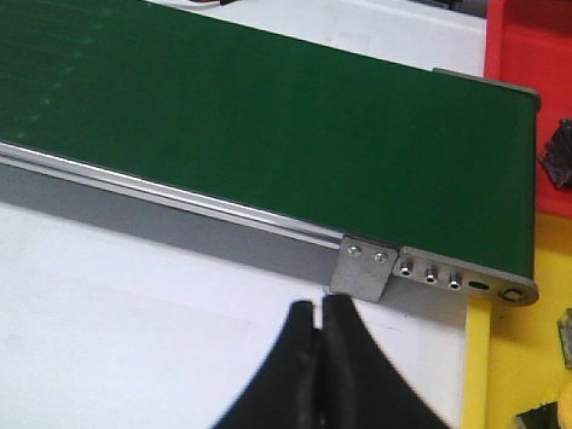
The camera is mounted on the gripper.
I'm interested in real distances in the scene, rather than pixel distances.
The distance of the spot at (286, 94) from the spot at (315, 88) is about 0.021 meters.
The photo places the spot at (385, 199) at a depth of 0.355 meters.
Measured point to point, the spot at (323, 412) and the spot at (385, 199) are 0.269 meters apart.
